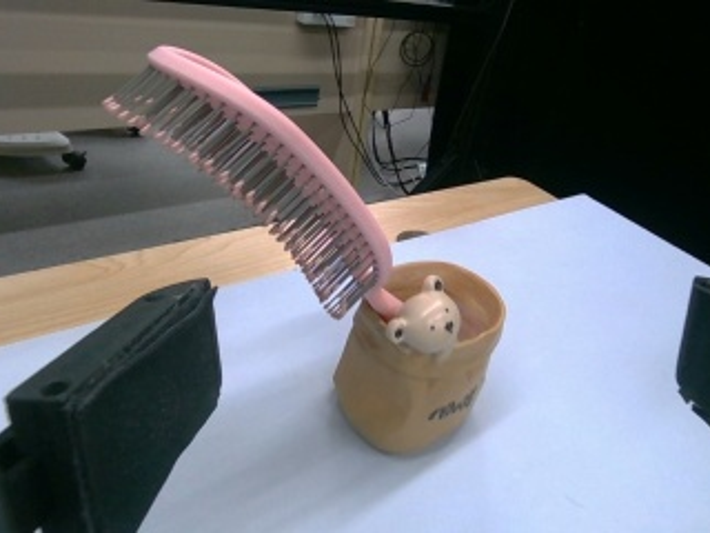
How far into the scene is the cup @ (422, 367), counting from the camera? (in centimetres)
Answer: 22.0 cm
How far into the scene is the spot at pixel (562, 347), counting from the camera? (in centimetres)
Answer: 34.3 cm
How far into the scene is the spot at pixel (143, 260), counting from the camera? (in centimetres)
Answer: 39.4 cm
